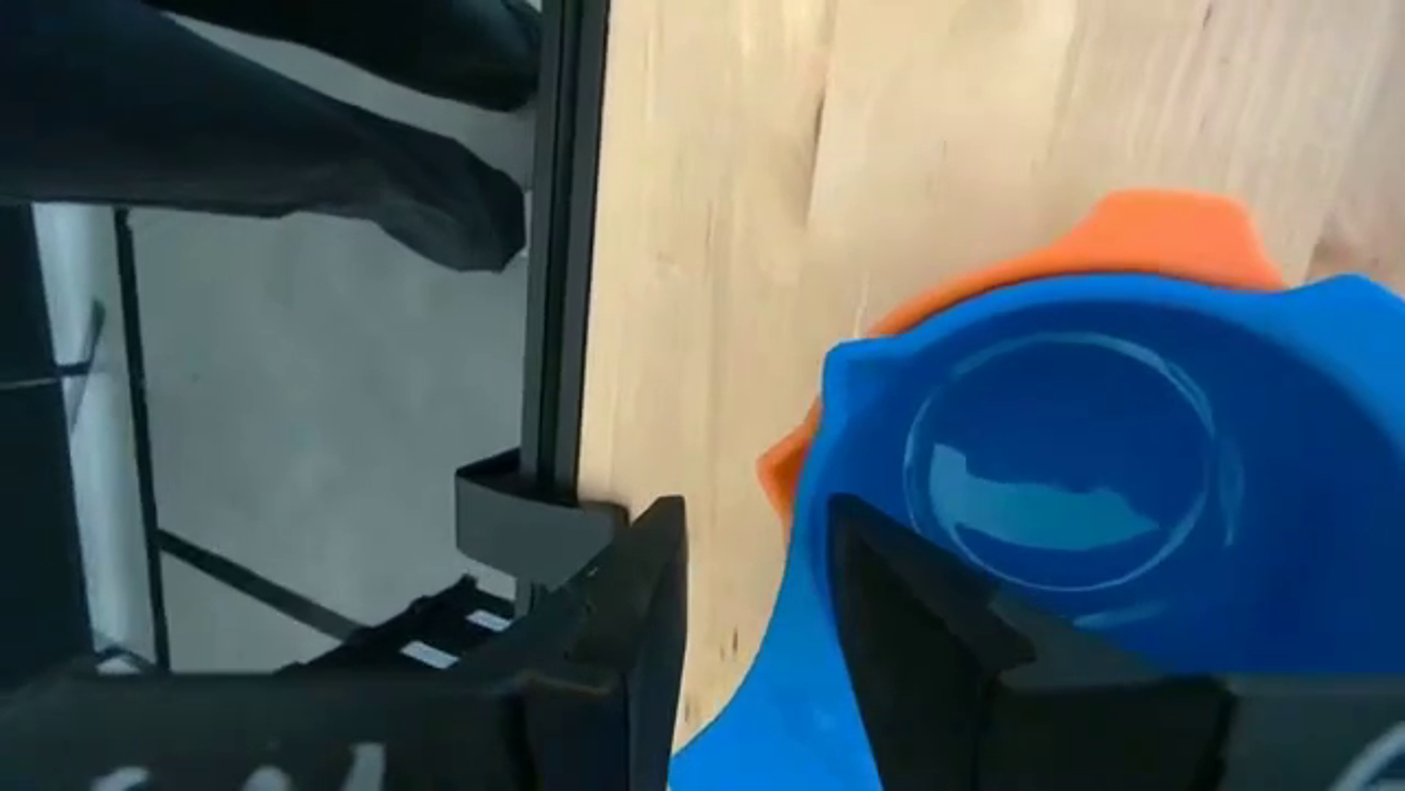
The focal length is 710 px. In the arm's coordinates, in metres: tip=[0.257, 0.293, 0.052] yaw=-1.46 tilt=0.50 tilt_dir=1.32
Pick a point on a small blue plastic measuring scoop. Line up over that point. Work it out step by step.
Small blue plastic measuring scoop: pixel (1125, 429)
Where the gripper would land: (865, 437)
Error right in the image ≈ 0.050 m
Error up in the image ≈ 0.010 m
Image right, in the arm's axes = (cos(yaw), sin(yaw)) = (cos(-1.46), sin(-1.46)) = (0.111, -0.994)
Image up, in the arm's axes = (-sin(yaw), cos(yaw)) = (0.994, 0.111)
Move = error right × image right + error up × image up = 0.050 × (0.111, -0.994) + 0.010 × (0.994, 0.111) = (0.015, -0.049) m
New position = tip + move = (0.257, 0.293) + (0.015, -0.049) = (0.272, 0.244) m
Length of the move = √(0.015² + (-0.049)²) = 0.051 m
Lined up before moving (within 0.02 m)? 0.051 ≥ 0.02, so no
